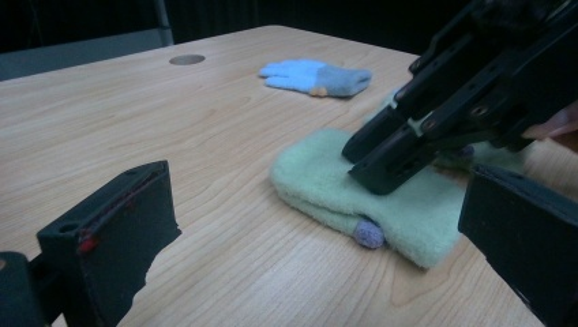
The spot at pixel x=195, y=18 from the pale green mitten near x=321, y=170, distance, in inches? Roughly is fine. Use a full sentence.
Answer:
Between the spot at pixel x=195, y=18 and the pale green mitten near x=321, y=170, the distance is 65 inches.
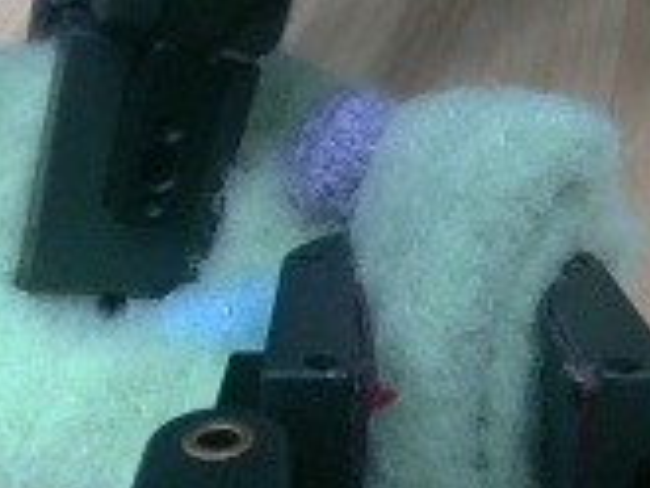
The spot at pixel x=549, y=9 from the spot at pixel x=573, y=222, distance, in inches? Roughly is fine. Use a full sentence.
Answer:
Between the spot at pixel x=549, y=9 and the spot at pixel x=573, y=222, the distance is 4 inches.
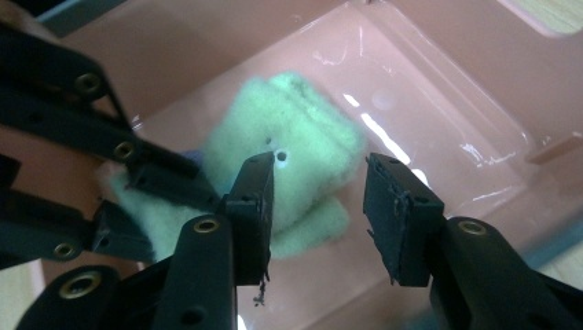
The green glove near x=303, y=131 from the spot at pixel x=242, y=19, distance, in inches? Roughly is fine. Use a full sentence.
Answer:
Between the green glove near x=303, y=131 and the spot at pixel x=242, y=19, the distance is 4 inches.
